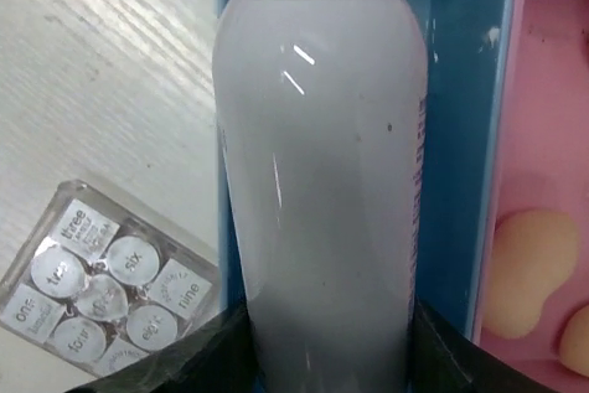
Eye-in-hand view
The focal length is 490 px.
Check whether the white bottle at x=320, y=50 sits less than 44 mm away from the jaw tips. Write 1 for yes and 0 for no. 0
